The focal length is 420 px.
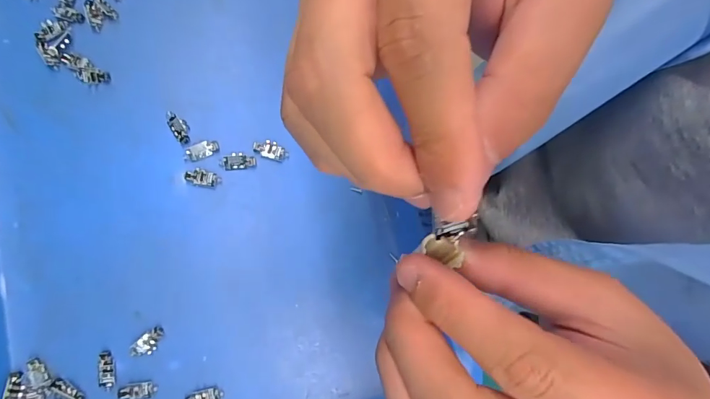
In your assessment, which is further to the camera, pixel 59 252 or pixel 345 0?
pixel 59 252

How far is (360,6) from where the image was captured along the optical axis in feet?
0.358

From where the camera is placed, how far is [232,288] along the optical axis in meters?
0.298

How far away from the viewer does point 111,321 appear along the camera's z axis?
0.282m

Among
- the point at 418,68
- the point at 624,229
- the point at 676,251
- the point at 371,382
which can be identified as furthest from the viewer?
the point at 371,382

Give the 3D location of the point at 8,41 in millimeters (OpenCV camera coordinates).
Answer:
(-284, -130, 322)

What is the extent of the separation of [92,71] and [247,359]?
25.3cm

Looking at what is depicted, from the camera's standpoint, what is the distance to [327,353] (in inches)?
11.92

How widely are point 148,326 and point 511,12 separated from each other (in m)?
0.285

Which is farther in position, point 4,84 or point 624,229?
point 4,84

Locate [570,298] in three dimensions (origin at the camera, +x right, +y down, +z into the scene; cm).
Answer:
(7.2, 3.4, 15.0)

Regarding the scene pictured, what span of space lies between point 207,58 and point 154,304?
0.647 feet

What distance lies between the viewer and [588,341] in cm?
14.6

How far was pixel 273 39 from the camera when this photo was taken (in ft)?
1.159

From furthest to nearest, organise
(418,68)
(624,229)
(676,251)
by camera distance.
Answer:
(624,229) → (676,251) → (418,68)

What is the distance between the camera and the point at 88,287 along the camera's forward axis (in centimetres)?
28.4

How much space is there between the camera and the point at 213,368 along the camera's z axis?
28.7 cm

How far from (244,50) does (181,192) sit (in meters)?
0.130

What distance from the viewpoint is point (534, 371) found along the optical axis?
11.2cm

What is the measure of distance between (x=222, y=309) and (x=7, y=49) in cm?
27.6

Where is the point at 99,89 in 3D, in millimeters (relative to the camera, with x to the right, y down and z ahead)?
(-202, -86, 316)

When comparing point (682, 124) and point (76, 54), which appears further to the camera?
point (76, 54)
